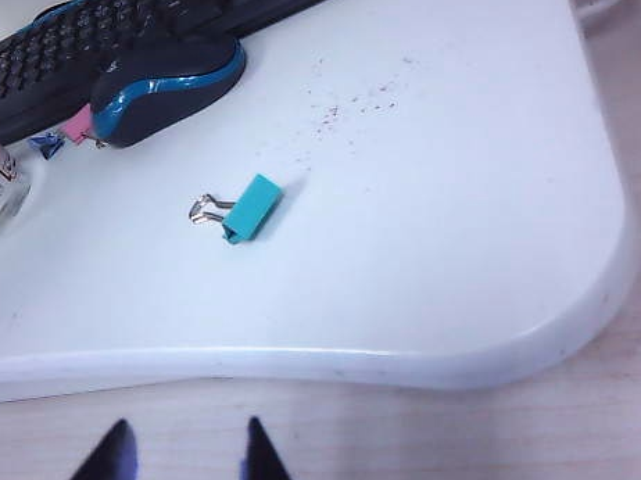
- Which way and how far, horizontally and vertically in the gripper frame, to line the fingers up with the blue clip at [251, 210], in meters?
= right by 0.006, down by 0.054
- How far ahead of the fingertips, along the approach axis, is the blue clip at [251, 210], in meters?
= 0.138
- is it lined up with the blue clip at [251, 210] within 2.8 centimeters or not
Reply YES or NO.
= NO.
